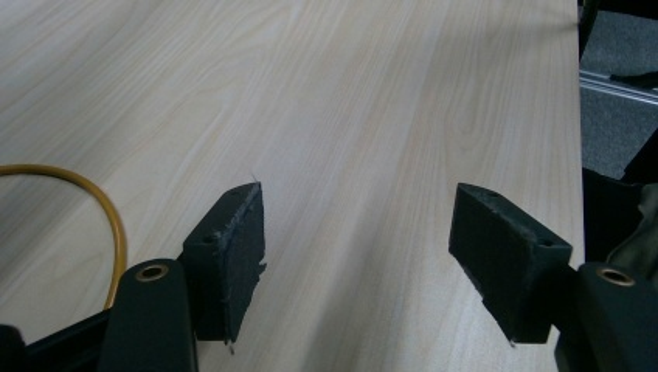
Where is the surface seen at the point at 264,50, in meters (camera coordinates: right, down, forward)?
(-0.050, -0.105, 0.259)

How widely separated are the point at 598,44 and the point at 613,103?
0.347 metres

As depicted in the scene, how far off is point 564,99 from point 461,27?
0.326ft

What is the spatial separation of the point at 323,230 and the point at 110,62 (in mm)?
211

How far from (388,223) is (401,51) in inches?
5.79

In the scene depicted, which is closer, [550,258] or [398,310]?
[550,258]

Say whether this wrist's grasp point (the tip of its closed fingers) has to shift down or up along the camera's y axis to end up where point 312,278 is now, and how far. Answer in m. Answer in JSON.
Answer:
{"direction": "down", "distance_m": 0.039}

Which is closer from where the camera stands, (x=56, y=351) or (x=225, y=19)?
(x=56, y=351)

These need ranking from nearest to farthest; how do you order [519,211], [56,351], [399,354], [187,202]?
[56,351], [519,211], [399,354], [187,202]

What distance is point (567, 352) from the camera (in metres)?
0.066

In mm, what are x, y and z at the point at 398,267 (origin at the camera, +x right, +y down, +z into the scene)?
(35, 42, 172)

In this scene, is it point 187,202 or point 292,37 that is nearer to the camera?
point 187,202

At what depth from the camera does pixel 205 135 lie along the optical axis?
0.709ft

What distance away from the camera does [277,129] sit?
0.219 metres

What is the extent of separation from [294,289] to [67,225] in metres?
0.130

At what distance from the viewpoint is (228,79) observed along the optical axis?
0.795 ft

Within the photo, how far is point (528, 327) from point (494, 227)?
0.076 ft

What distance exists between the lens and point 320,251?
17.6cm

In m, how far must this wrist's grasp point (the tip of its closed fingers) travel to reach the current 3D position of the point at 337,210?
0.076

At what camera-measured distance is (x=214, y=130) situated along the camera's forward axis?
218 mm

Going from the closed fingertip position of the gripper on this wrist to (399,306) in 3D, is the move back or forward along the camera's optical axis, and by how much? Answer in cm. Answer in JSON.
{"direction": "forward", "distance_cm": 4.9}

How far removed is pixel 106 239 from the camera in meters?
0.179

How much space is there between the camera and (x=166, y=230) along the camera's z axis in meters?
0.182

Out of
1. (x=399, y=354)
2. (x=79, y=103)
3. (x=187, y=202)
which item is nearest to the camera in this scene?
(x=399, y=354)

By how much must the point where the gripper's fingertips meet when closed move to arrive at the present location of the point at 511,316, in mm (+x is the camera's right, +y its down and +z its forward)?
(32, 22, -38)

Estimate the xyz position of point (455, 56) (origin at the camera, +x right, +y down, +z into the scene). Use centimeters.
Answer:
(9.7, -10.0, 25.7)

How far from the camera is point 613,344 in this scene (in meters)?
0.052
